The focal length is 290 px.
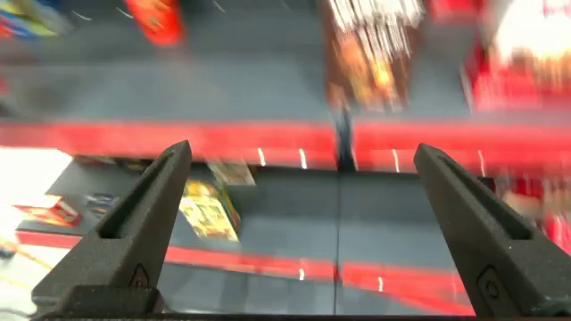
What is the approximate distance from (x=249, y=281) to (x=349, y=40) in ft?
3.003

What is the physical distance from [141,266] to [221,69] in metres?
0.375

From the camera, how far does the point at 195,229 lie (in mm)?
692

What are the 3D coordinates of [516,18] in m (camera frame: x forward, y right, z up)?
(0.256, 0.199, 0.123)

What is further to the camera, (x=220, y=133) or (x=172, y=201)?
(x=220, y=133)

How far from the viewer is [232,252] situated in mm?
682

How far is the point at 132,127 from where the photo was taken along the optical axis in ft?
1.173

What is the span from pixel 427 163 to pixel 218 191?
20.62 inches

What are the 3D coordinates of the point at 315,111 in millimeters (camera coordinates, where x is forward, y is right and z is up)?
(339, 34, 56)

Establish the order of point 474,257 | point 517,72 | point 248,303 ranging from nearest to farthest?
point 474,257 → point 517,72 → point 248,303

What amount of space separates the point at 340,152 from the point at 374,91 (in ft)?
0.251

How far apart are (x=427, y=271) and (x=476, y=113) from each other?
0.440 metres

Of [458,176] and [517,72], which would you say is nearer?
[458,176]

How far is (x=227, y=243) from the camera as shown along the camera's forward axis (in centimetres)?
69.8

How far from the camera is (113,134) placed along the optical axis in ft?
1.210

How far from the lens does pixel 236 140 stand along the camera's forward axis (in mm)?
345

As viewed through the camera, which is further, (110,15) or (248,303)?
(248,303)

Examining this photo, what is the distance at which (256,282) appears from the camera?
1002 millimetres

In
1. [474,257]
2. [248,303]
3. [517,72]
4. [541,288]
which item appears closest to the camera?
[541,288]

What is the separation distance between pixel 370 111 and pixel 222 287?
88.8 centimetres

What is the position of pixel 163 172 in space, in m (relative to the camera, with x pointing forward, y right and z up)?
(0.098, -0.040, -0.004)

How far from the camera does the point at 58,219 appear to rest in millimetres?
740

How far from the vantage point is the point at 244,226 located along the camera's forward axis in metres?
0.719
